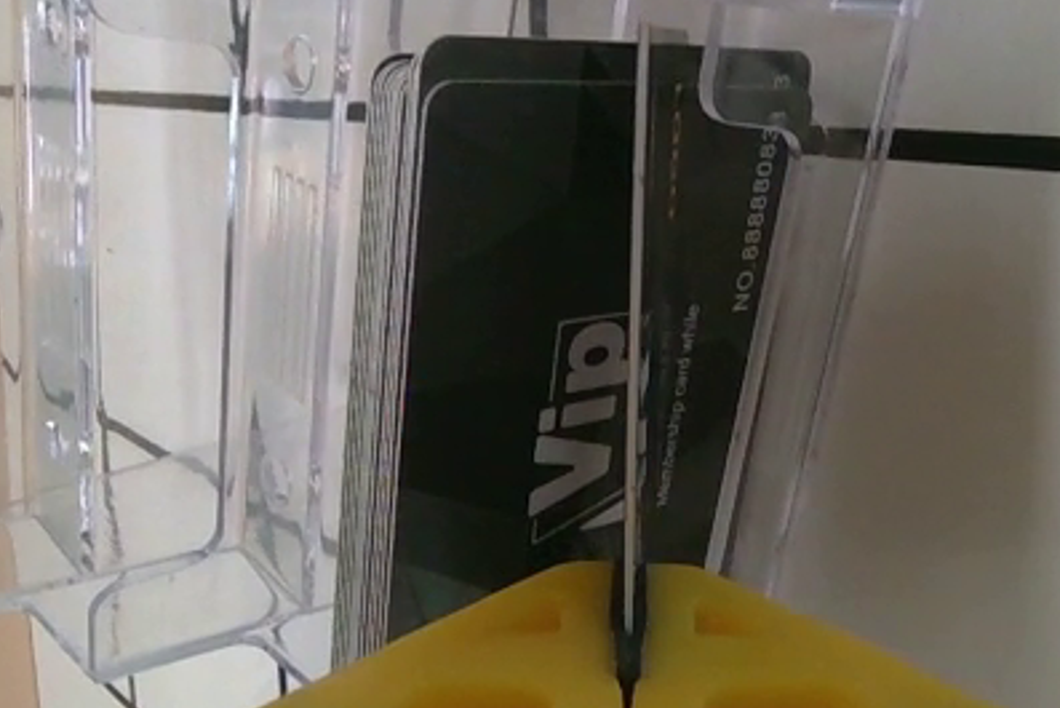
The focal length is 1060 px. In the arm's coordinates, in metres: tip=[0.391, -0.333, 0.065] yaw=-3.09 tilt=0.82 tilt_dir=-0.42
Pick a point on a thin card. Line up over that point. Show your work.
Thin card: at (634, 391)
Spot straight below the gripper: (927, 468)
Gap right in the picture ≈ -0.022 m
Gap up in the picture ≈ 0.012 m
Picture right, in the arm's axes = (cos(yaw), sin(yaw)) = (cos(-3.09), sin(-3.09)) = (-0.999, -0.052)
Picture up, in the arm's axes = (-sin(yaw), cos(yaw)) = (0.052, -0.999)
Move = gap right × picture right + gap up × picture up = -0.022 × (-0.999, -0.052) + 0.012 × (0.052, -0.999) = (0.023, -0.011) m
Goal = tip + move = (0.391, -0.333) + (0.023, -0.011) = (0.414, -0.344) m
Distance to move = √(0.023² + (-0.011)²) = 0.025 m
Lined up before the move (within 0.02 m)? 0.025 ≥ 0.02, so no
